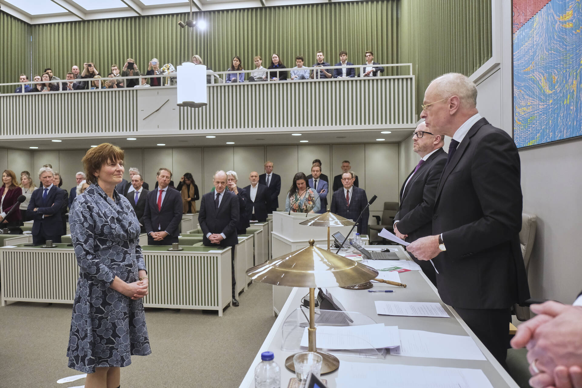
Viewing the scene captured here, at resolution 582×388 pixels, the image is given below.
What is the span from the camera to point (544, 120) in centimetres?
227

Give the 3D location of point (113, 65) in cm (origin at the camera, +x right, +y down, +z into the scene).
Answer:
(-480, -347, 1091)

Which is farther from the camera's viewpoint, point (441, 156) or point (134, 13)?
point (134, 13)

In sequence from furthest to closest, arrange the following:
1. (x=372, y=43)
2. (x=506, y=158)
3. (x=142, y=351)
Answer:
(x=372, y=43)
(x=142, y=351)
(x=506, y=158)

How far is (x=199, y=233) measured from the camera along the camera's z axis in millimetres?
6367

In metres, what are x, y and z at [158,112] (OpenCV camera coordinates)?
(-2.78, -1.72, 8.50)

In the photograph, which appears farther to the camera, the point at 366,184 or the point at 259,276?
the point at 366,184

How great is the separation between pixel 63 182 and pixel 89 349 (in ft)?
35.4

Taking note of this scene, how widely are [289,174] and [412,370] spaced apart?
30.8 ft

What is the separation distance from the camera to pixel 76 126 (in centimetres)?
880

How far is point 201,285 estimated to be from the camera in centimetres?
441

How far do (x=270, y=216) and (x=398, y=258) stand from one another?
5.67 metres

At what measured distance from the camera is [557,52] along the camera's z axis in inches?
83.4

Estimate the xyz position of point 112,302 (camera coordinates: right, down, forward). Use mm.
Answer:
(-892, 540, 2016)

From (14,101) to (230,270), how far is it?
7.54 m

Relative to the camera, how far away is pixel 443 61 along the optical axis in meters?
5.09

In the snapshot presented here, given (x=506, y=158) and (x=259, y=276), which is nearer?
(x=259, y=276)

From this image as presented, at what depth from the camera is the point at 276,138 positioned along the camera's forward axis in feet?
30.4

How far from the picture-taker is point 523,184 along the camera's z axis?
8.84 ft

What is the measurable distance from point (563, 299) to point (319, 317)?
1446 mm

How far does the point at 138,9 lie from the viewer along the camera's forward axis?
10820mm

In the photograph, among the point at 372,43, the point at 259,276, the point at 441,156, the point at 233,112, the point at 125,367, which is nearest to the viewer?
the point at 259,276

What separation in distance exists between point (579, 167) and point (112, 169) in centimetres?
231
